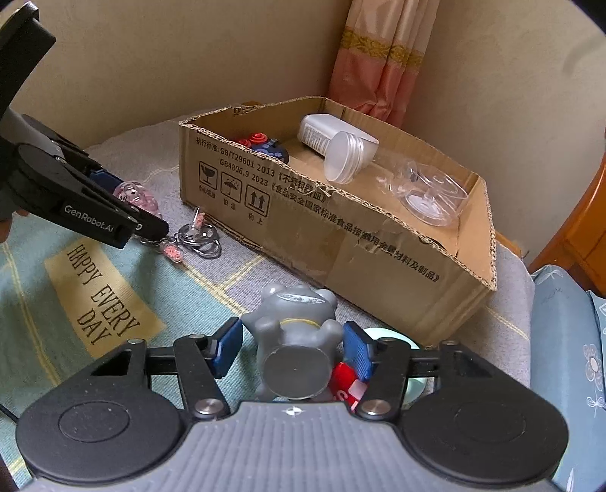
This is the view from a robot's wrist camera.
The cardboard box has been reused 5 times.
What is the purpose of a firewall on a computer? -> A firewall monitors network traffic and blocks connections that are not permitted.
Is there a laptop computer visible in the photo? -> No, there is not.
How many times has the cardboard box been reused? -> The cardboard box has been reused 5 times.
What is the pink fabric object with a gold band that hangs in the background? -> Curtain
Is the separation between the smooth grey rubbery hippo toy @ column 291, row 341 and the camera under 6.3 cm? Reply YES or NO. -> NO
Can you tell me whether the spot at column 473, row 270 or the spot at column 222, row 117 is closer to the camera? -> the spot at column 473, row 270
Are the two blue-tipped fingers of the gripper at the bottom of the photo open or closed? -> Open
